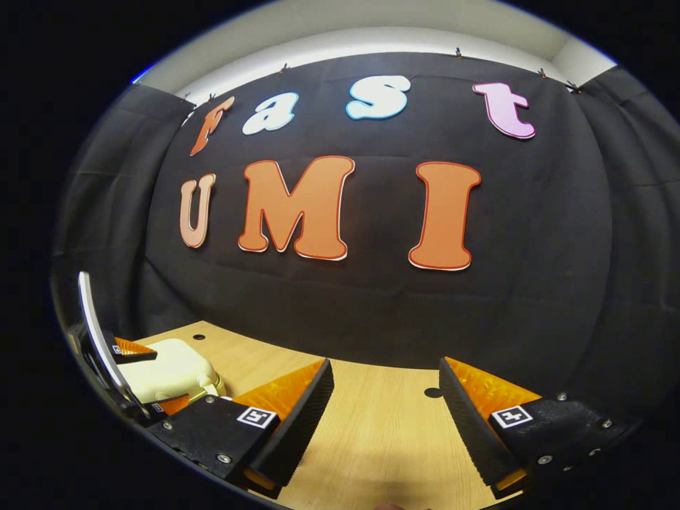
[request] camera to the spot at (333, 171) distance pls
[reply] Depth: 58.3 cm.
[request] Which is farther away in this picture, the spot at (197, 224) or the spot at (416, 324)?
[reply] It's the spot at (197, 224).
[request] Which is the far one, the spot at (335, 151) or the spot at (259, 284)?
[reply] The spot at (259, 284) is the farther one.
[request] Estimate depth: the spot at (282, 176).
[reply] Roughly 63.3 cm.
